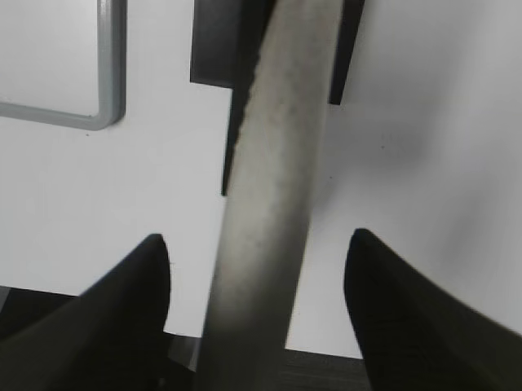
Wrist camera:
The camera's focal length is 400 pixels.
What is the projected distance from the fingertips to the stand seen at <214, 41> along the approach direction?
10.4 centimeters
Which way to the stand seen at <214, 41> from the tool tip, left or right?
left
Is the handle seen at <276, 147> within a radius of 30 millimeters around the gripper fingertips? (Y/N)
N
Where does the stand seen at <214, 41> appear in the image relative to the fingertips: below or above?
above
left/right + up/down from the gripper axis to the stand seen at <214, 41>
1.9 centimeters to the left; 5.5 centimeters up
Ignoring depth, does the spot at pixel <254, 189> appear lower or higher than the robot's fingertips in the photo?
higher
